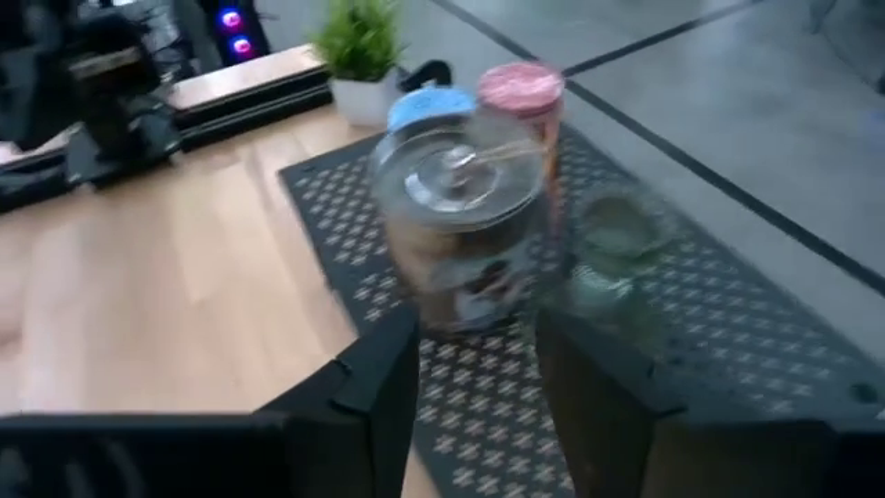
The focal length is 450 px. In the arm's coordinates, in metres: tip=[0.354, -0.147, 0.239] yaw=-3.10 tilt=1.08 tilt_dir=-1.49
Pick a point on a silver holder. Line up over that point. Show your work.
Silver holder: at (459, 208)
Spot straight below the gripper: (481, 466)
Error right in the image: about -0.005 m
Error up in the image: about 0.072 m
Image right, in the arm's axes = (cos(yaw), sin(yaw)) = (cos(-3.10), sin(-3.10)) = (-0.999, -0.042)
Image up, in the arm's axes = (-sin(yaw), cos(yaw)) = (0.042, -0.999)
Move = error right * image right + error up * image up = -0.005 * (-0.999, -0.042) + 0.072 * (0.042, -0.999) = (0.008, -0.072) m
New position = tip + move = (0.354, -0.147) + (0.008, -0.072) = (0.362, -0.219) m
Distance to move = sqrt(0.008^2 + (-0.072)^2) = 0.072 m
Lined up before moving (within 0.02 m)? 0.072 >= 0.02, so no
